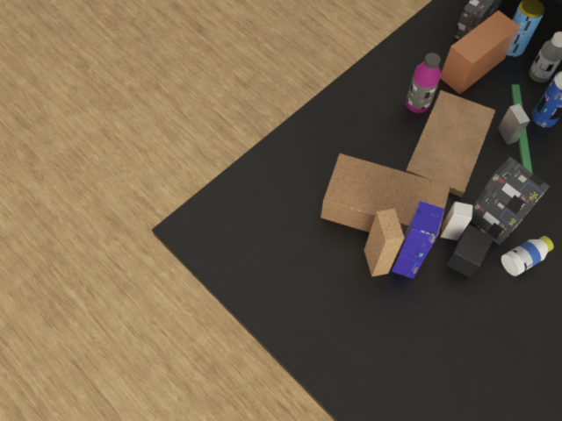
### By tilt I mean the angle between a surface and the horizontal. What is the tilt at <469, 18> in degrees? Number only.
90

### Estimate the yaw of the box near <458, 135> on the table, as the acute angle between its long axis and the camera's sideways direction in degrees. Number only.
65

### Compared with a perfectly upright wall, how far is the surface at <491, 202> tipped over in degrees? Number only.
0

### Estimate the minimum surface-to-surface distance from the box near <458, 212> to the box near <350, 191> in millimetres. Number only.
12

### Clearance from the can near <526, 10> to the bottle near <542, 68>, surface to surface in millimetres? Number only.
38

